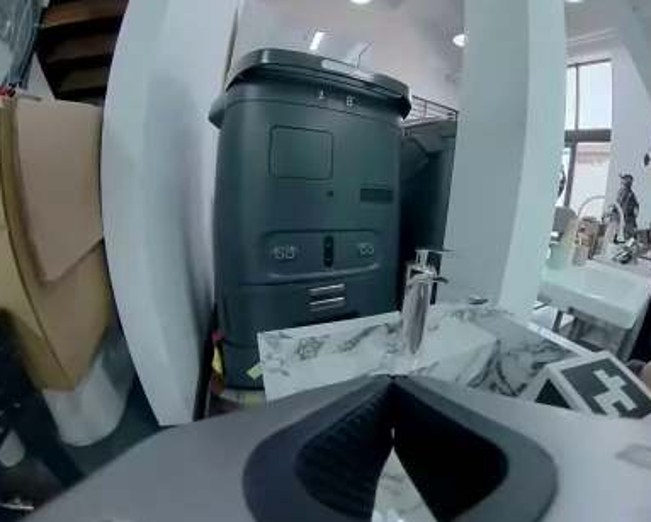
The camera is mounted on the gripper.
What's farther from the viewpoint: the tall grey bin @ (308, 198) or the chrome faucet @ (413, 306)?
The tall grey bin is further.

